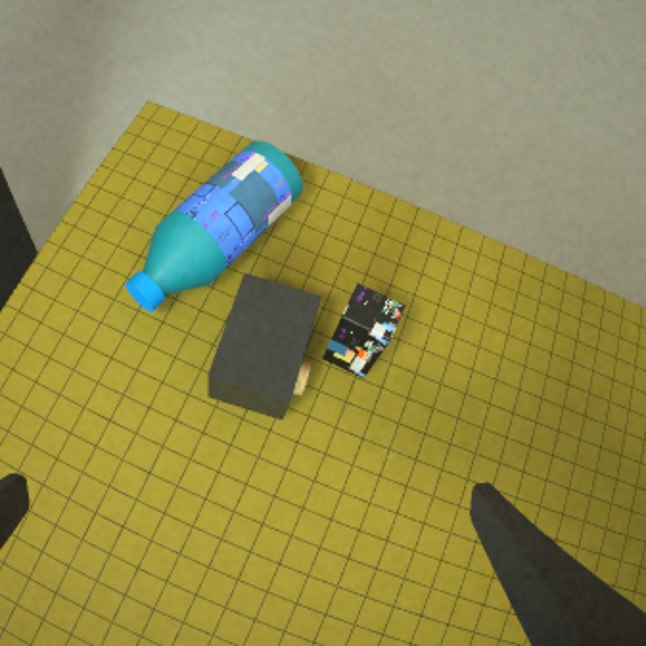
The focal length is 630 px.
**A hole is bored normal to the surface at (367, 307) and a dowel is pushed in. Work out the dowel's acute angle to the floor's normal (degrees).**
0

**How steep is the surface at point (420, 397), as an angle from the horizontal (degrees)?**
0

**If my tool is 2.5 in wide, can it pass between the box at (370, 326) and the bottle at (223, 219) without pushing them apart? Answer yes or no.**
yes

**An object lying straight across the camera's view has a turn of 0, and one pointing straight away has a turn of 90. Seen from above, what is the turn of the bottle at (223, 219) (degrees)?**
53

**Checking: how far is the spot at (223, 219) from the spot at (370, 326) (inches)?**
5.5

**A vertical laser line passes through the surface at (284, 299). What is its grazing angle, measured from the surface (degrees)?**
90

